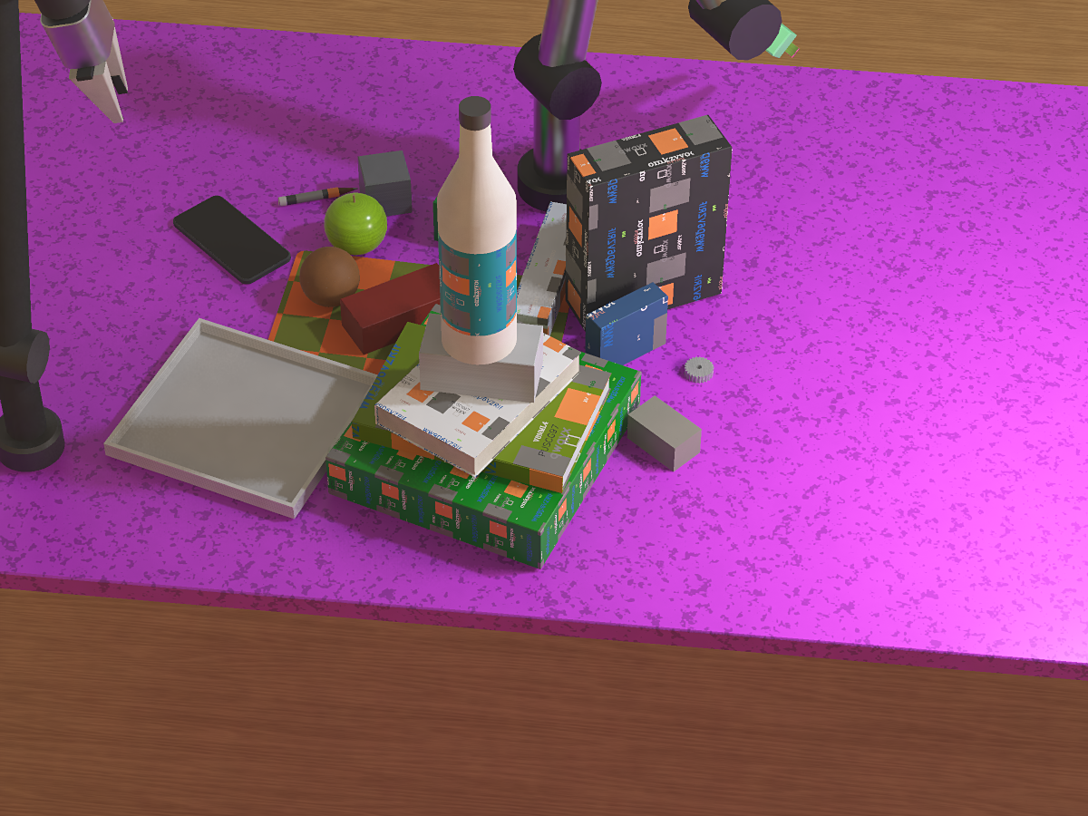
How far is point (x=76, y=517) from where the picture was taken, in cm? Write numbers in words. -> two hundred seventy centimetres
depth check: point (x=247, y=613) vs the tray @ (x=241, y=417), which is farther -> point (x=247, y=613)
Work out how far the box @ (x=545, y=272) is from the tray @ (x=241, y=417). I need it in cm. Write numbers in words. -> thirty-eight centimetres
